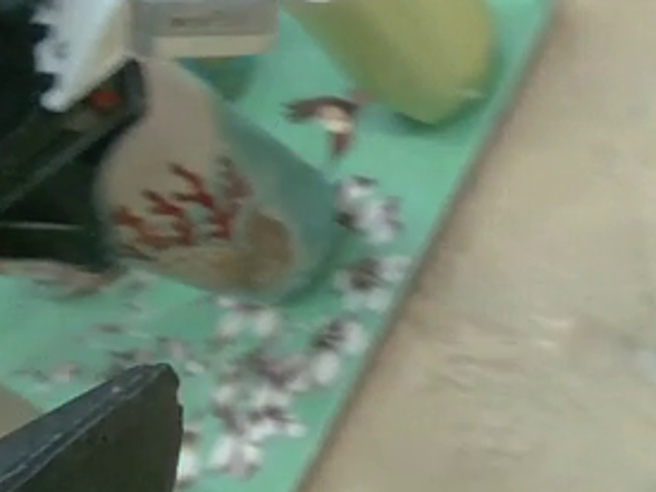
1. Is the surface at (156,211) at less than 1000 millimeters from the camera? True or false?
true
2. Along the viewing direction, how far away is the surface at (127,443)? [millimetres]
127
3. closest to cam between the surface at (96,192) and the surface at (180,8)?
surface at (180,8)
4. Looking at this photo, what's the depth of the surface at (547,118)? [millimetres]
505
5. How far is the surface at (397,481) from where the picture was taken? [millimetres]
449
